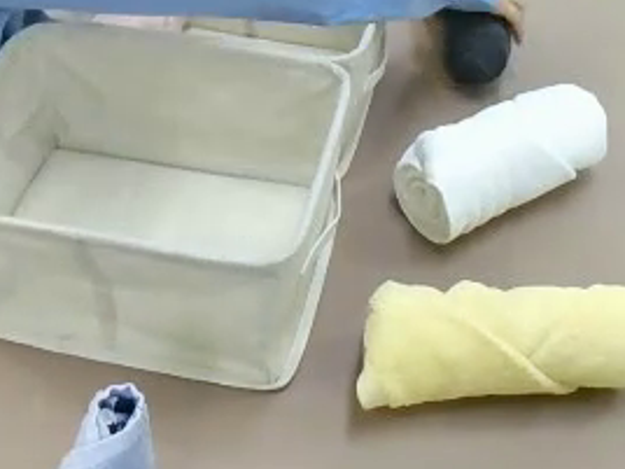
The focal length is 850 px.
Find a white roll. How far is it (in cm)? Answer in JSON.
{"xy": [481, 166], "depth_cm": 68.1}
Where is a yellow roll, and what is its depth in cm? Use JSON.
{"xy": [469, 341], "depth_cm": 57.4}
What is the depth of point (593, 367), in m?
0.601
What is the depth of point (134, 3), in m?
0.536
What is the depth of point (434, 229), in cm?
71.0
